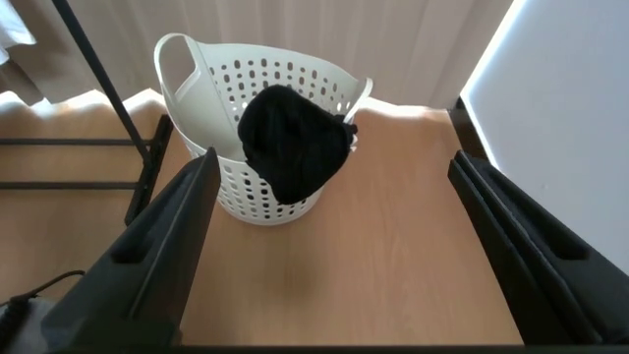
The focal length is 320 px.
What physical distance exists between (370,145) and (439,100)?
1.015 ft

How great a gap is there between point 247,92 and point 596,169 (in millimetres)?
821

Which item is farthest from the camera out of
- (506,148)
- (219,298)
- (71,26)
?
(506,148)

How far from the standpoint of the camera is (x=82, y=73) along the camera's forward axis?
0.986 meters

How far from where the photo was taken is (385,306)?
2.508 ft

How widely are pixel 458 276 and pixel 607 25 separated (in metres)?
0.619

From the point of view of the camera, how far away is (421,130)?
45.76 inches

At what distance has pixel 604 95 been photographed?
61.2 centimetres

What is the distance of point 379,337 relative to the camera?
719mm

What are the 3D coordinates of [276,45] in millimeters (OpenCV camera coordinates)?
(-108, -395, 950)

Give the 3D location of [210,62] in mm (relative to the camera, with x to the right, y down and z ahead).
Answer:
(-252, -287, 788)

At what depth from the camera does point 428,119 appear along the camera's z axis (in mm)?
1206

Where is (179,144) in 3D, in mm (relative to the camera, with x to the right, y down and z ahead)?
(-429, -111, 1027)

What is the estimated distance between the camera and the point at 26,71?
0.946 m

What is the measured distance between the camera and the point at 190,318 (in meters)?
0.712

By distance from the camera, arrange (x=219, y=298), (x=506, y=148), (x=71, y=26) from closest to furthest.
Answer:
(x=71, y=26)
(x=219, y=298)
(x=506, y=148)

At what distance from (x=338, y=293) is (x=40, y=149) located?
0.990 metres

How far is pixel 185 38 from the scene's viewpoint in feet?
2.331

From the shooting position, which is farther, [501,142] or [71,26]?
[501,142]

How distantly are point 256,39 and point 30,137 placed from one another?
0.776 metres

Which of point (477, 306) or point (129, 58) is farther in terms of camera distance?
point (129, 58)

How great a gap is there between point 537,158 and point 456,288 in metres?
0.377

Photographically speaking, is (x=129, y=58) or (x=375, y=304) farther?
(x=129, y=58)
